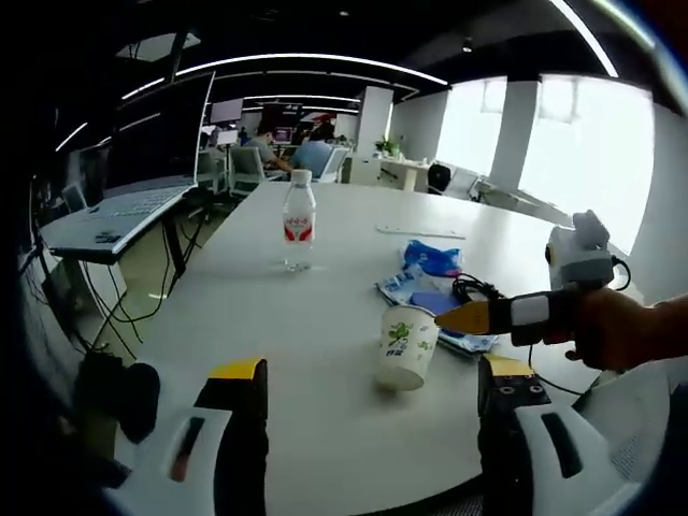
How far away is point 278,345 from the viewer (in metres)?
0.259

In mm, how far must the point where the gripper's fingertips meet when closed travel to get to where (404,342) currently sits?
112

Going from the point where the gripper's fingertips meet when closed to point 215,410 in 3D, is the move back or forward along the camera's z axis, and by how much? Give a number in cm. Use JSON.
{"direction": "back", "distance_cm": 7.1}

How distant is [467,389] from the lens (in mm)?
233

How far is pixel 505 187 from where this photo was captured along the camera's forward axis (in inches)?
103.46

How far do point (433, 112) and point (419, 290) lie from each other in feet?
17.524

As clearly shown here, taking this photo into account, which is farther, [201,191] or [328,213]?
[201,191]

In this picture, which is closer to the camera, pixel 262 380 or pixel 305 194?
pixel 262 380

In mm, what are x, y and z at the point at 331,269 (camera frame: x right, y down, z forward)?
(-63, 9, 426)

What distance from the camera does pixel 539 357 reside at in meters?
0.277

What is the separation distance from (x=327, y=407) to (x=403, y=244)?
17.19 inches

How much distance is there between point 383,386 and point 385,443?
7.1 cm

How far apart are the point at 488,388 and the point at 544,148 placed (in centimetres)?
319.7

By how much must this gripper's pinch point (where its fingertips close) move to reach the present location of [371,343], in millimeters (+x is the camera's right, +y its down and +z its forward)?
(11, 53, 163)

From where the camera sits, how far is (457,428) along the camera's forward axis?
0.613 feet

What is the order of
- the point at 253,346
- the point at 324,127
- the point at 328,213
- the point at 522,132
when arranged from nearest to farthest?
the point at 253,346
the point at 328,213
the point at 522,132
the point at 324,127

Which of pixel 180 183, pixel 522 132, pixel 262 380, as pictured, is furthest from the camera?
pixel 522 132

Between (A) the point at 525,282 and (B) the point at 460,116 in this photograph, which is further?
(B) the point at 460,116

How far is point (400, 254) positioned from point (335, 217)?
25.3 centimetres

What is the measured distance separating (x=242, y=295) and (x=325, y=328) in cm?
14.8

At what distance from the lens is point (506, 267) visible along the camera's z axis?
556mm

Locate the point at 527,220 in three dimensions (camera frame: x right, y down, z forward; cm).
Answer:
(110.5, -29.8, 124.6)

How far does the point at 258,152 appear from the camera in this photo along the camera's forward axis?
1711mm

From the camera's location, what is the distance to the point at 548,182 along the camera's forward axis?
1.947 m

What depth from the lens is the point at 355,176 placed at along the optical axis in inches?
125.47

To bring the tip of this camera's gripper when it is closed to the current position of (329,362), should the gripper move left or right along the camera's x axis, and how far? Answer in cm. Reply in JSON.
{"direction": "left", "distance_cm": 4.0}

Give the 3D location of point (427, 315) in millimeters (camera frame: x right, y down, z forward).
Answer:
(73, 59, 255)
